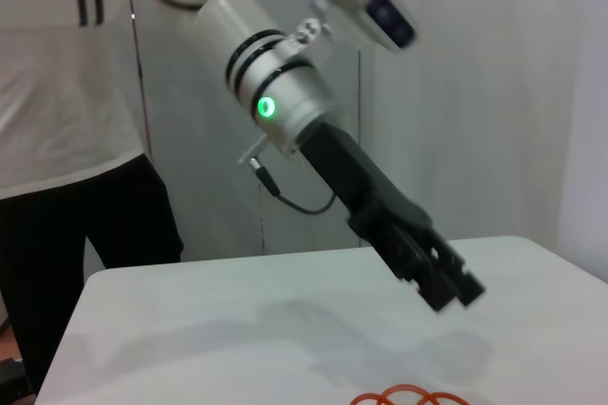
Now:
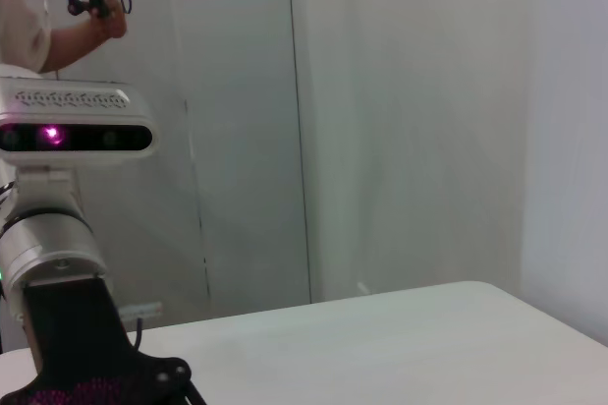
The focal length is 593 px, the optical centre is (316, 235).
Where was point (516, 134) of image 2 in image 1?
[566, 101]
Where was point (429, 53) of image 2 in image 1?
[490, 21]
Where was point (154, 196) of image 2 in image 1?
[218, 149]
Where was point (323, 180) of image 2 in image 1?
[379, 142]
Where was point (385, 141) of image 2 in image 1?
[441, 105]
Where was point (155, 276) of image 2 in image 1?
[215, 225]
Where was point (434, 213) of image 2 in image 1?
[483, 176]
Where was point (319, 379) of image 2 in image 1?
[366, 301]
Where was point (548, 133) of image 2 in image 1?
[592, 100]
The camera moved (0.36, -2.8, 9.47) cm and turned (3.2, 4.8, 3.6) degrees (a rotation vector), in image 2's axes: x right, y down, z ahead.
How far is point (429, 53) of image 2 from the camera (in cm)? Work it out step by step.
Match in image 1: (490, 21)
Lens distortion: small
Without the rotation = (490, 21) rotated by (-3.2, -4.8, -3.6) degrees = (422, 53)
Parallax in x = 422 - 429 = -7 px, too small to triangulate
Depth ~ 110.9 cm
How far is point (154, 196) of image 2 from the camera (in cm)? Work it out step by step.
Match in image 1: (218, 149)
Lens distortion: small
Without the rotation = (218, 149) rotated by (-3.2, -4.8, -3.6) degrees = (163, 189)
Parallax in x = 163 - 154 = 9 px, too small to triangulate
Depth ~ 187.4 cm
